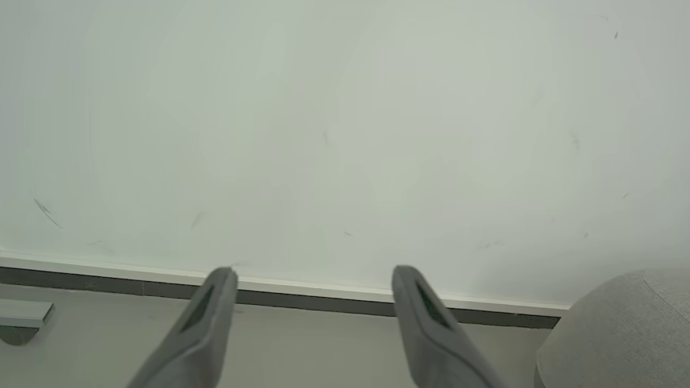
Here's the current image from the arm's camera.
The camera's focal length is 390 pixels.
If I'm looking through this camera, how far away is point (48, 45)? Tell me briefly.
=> Around 54.0 centimeters.
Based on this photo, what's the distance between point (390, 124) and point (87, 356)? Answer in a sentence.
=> They're about 65.1 centimeters apart.
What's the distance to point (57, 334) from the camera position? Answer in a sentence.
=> It's 60.9 centimeters away.
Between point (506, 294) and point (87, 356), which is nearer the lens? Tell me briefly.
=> Should be point (87, 356).
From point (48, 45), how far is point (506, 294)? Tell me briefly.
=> Somewhere around 96.5 centimeters.
